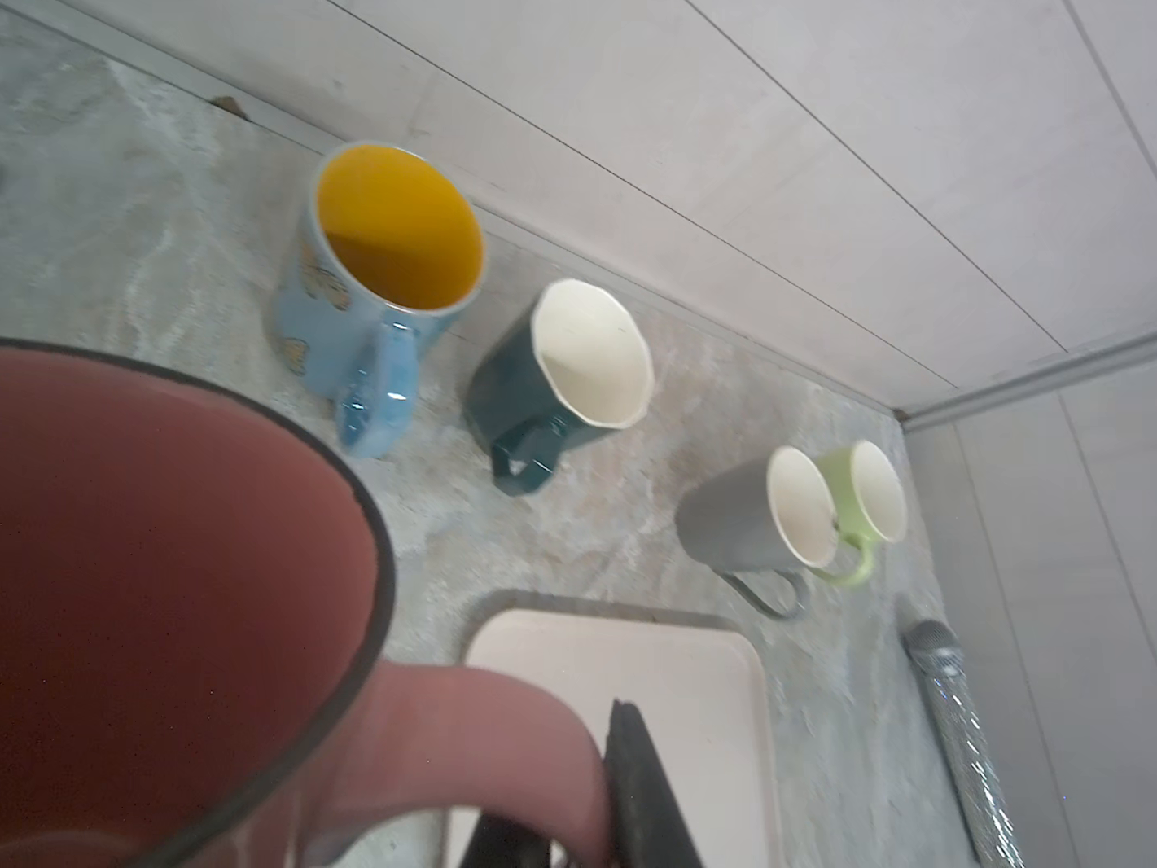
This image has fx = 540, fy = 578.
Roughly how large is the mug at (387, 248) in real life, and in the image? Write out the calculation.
Actual span ≈ 13.0 cm
Opposite edges: (313, 391), (430, 166)
Apparent span = sqrt((430 - 313)^2 + (391 - 166)^2) = 254 px
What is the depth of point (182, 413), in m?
0.090
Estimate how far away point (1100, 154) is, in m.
0.427
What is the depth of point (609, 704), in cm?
36.8
